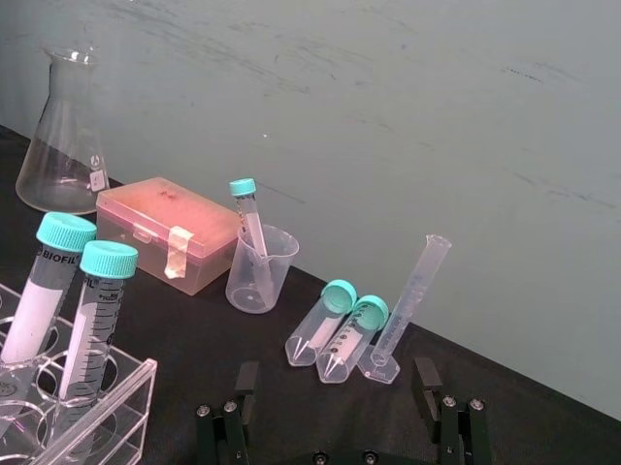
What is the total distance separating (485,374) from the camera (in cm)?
37.8

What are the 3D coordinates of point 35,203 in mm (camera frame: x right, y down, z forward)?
(-280, -35, 380)

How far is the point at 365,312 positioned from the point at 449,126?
0.397 m

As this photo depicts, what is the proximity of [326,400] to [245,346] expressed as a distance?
0.258ft

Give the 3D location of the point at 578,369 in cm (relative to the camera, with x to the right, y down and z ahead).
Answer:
(45.9, 22.8, 65.7)

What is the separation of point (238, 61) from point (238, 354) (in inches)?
21.80

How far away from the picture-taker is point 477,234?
2.092 ft

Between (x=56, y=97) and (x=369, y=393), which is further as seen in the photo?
(x=56, y=97)

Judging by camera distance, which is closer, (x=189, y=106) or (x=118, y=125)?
(x=189, y=106)

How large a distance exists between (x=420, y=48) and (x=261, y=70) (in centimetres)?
26.9

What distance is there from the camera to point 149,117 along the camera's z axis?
2.540ft

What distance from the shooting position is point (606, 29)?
50.1 centimetres

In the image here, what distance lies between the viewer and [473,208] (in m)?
0.627

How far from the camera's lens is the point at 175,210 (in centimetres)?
36.8

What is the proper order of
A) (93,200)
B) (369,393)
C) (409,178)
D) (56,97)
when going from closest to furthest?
(369,393), (56,97), (93,200), (409,178)

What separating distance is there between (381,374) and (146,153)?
27.69 inches

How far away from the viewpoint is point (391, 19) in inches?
22.61

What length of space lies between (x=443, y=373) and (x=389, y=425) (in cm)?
9.8

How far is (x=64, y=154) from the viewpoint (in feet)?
1.228

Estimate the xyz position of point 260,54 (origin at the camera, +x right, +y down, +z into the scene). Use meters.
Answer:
(-0.093, -0.318, 0.656)

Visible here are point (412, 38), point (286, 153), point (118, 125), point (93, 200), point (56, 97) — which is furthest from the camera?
point (118, 125)

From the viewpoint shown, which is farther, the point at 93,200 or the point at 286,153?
the point at 286,153

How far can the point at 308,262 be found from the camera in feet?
2.513
